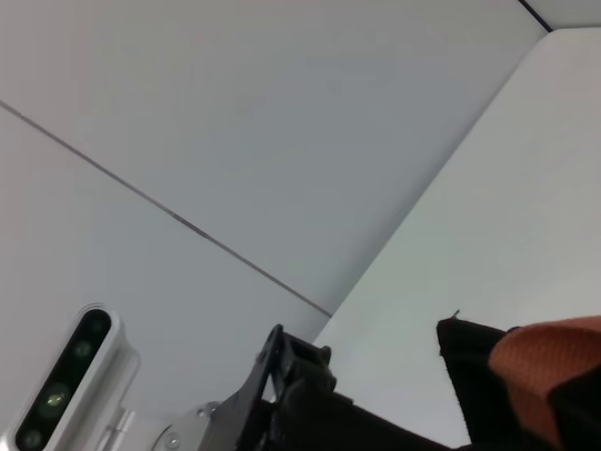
> Which of these two is further from the camera: point (513,268), point (80,276)? Return JSON.
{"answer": "point (80,276)"}
> Give the depth of point (372,207) relative to the camera. Measure in inches. Return JSON.
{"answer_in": 29.5}
> How far into the scene is point (187,30), counting from the camera in inches? Return JSON.
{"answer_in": 25.8}
> Depth of point (487,300) from the viewer in inches? Return JSON.
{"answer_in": 21.9}
> distance from camera to point (490,141) in inches? Return JSON.
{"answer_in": 27.3}
> What's the camera's distance to point (222,100) in inches? Return JSON.
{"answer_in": 26.7}
> What's the as-the-crow-flies distance from point (490,141) to point (513,268) in inches? Return JSON.
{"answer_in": 7.4}
